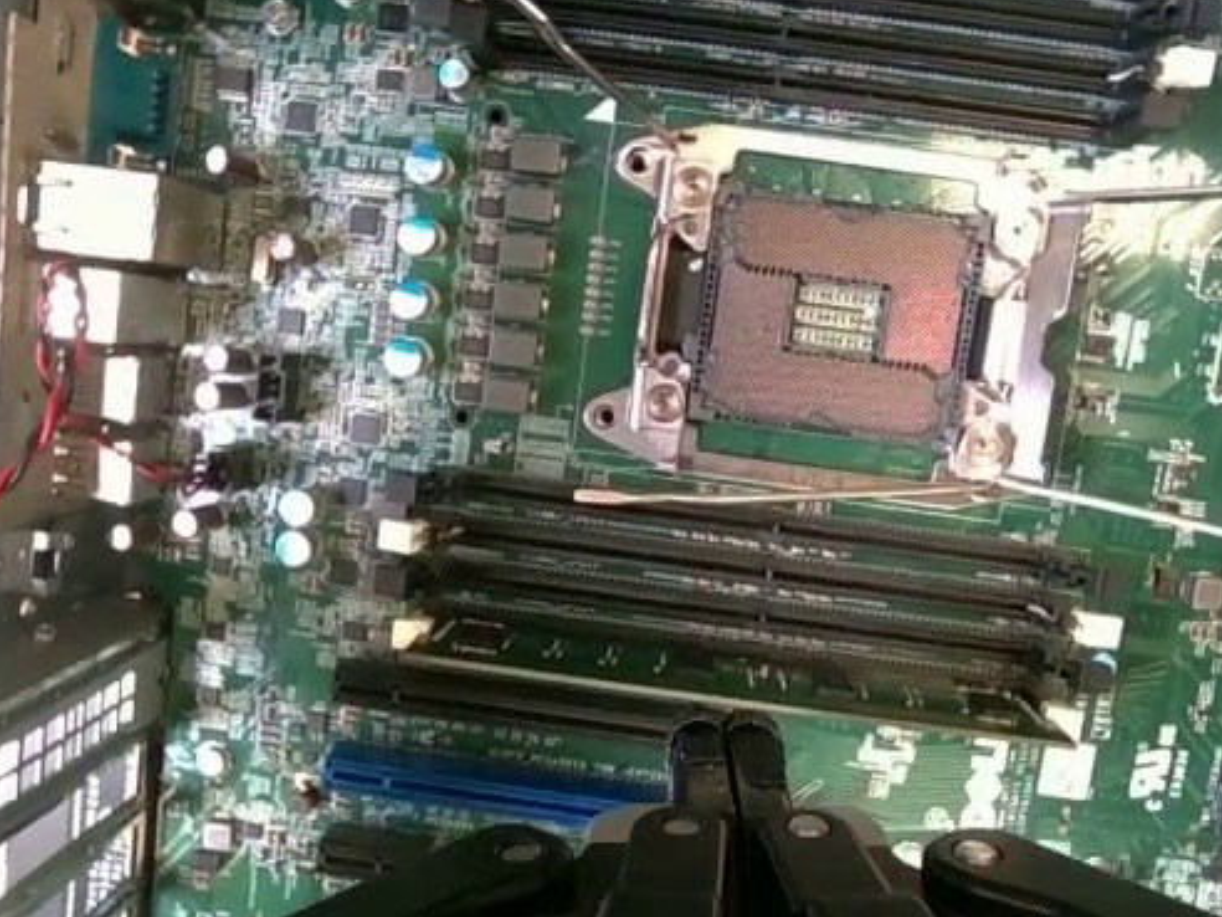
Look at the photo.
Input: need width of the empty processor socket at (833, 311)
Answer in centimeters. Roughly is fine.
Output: I'd estimate 6 cm.
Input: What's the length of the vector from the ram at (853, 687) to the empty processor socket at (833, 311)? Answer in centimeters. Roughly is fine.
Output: They're about 8 cm apart.
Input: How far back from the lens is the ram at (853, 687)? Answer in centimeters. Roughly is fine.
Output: The camera is 21 cm from the ram at (853, 687).
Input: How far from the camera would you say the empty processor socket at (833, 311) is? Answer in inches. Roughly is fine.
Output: Close to 8 in.
